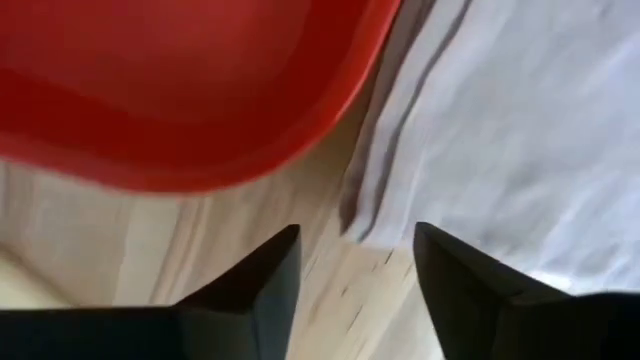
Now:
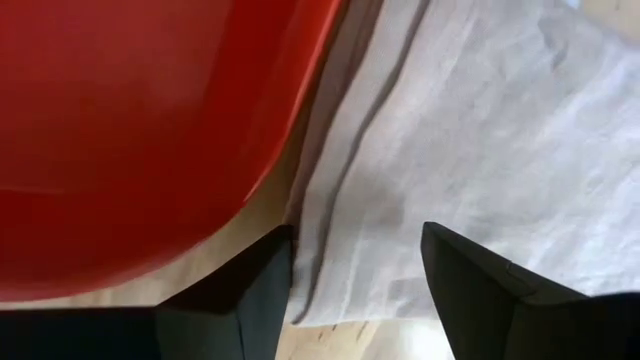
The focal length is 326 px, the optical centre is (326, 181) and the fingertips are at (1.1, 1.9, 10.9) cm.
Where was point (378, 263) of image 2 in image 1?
[432, 196]
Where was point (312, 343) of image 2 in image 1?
[367, 273]
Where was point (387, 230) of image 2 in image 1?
[441, 166]
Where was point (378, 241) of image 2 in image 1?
[433, 176]
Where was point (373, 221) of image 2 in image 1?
[429, 157]
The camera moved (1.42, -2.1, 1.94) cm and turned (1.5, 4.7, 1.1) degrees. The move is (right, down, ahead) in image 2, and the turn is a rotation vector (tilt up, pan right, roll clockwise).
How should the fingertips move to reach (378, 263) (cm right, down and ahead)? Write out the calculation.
Same point in image 1: (432, 196)
Lens distortion: small
With the camera's turn undone = (432, 196) rotated by (-1.5, -4.7, -1.1) degrees = (404, 202)
Shift in y = 202 - 263 = -61 px
Pixels from centre = 202 - 181 = 21 px
Depth = (focal length · move down - pixels from centre · move ahead) / shift = (326 · (-2.1) - 21 · 1.94) / (-61) = (-684.6 - 40.74) / (-61) = -725.34 / (-61) = 11.9 cm
Right of the camera = (x - centre x) · depth / focal length = (378 - 326) · 11.9 / 326 = 1.9 cm
Down from the camera = (y - centre y) · depth / focal length = (263 - 181) · 11.9 / 326 = 3.0 cm
Offset = (right, down, depth) - fingertips = (1.9, 3.0, 11.9) - (1.1, 1.9, 10.9) = (0.8, 1.1, 1.0) cm
Between the fingers? maybe
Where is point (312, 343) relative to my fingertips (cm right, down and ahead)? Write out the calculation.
Same point in image 1: (367, 273)
Lens distortion: small
With the camera's turn undone = (367, 273) rotated by (-1.5, -4.7, -1.1) degrees = (342, 281)
Shift in y = 281 - 343 = -62 px
Pixels from centre = 281 - 181 = 100 px
Depth = (focal length · move down - pixels from centre · move ahead) / shift = (326 · (-2.1) - 100 · 1.94) / (-62) = (-684.6 - 194) / (-62) = -878.6 / (-62) = 14.2 cm
Right of the camera = (x - centre x) · depth / focal length = (312 - 326) · 14.2 / 326 = -0.6 cm
Down from the camera = (y - centre y) · depth / focal length = (343 - 181) · 14.2 / 326 = 7.1 cm
Offset = (right, down, depth) - fingertips = (-0.6, 7.1, 14.2) - (1.1, 1.9, 10.9) = (-1.7, 5.2, 3.3) cm
Between the fingers? no
